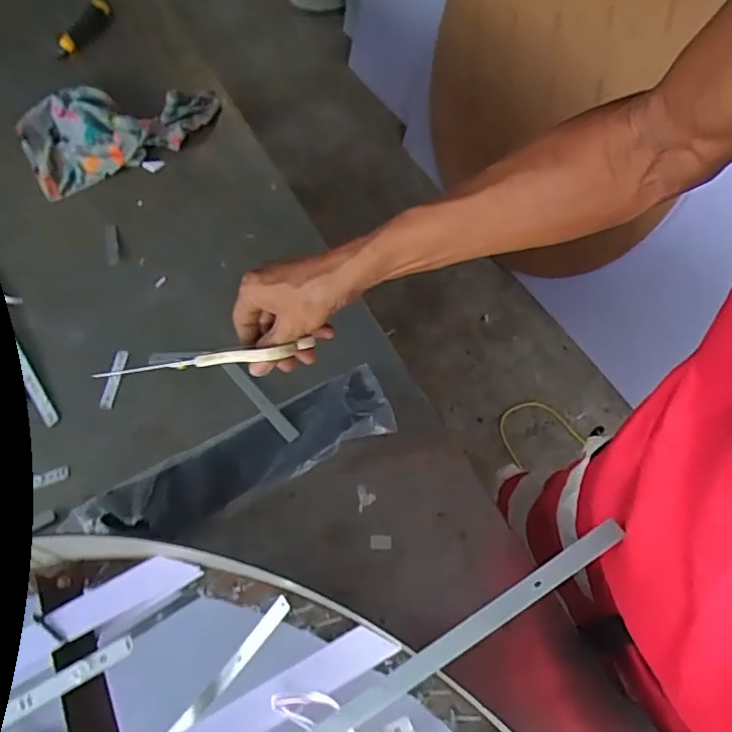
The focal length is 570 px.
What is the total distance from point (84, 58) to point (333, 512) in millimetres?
908

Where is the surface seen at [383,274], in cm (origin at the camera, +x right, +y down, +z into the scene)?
(1.4, -7.3, 45.2)

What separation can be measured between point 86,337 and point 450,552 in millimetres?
492

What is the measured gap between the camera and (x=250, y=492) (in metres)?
0.580

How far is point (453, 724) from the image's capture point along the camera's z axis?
1.346 ft

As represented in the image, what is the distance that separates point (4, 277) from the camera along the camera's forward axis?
0.710 meters

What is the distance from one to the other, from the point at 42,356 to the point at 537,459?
1.079 metres

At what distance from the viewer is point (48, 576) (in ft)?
1.564

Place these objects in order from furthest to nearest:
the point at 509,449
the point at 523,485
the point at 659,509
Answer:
the point at 509,449, the point at 523,485, the point at 659,509

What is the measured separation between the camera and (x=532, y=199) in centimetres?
41.3

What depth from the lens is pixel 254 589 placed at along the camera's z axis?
46.5cm

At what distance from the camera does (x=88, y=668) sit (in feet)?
1.389

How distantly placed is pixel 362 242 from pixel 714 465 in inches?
10.97

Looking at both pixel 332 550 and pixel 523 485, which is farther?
pixel 523 485

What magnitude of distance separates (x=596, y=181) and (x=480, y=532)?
340 millimetres

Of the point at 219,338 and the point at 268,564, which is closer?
the point at 268,564

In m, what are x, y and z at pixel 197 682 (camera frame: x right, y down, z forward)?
(-0.142, 0.266, 0.476)

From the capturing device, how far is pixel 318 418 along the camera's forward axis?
612 mm

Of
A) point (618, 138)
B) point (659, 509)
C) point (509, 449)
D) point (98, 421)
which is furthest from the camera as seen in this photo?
point (509, 449)

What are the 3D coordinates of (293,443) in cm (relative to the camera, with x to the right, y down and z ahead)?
(-7.6, 8.2, 60.0)

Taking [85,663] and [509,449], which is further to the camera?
[509,449]

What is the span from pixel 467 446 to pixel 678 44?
962mm

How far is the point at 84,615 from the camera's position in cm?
44.1
